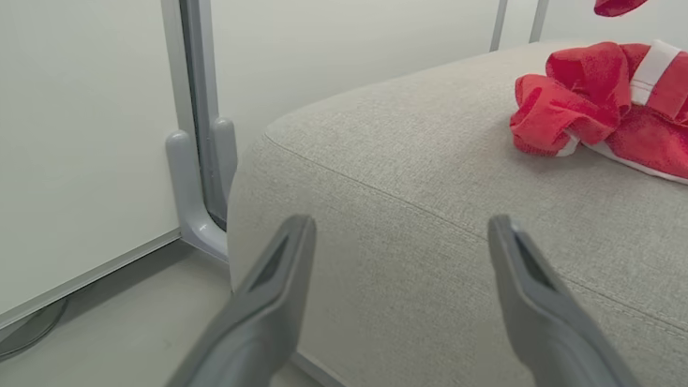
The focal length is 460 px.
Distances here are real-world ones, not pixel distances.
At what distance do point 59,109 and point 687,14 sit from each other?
4.595ft

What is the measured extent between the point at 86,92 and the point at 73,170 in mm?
101

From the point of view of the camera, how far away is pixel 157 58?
665 millimetres

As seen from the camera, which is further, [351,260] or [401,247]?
[351,260]

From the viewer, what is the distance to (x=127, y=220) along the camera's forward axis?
2.365ft

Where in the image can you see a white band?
(655,70)

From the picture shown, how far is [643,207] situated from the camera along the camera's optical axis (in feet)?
1.082

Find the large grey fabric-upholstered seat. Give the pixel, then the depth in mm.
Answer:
[430,322], 361 mm

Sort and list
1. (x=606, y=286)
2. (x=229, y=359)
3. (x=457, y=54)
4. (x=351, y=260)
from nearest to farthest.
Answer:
(x=229, y=359) → (x=606, y=286) → (x=351, y=260) → (x=457, y=54)

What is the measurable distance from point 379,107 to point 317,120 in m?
0.070

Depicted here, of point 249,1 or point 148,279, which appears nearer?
point 249,1

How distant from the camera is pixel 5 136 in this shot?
1.843 ft

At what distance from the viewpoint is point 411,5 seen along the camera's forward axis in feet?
3.491

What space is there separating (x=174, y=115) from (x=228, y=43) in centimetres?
13.9

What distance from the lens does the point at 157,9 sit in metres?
0.641

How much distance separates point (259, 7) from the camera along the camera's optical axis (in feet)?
2.483

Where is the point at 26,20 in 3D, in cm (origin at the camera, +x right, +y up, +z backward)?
(-33.8, 18.6, -53.6)

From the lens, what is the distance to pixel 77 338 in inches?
27.30

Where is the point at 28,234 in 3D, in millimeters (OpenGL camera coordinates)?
(-385, -51, -617)
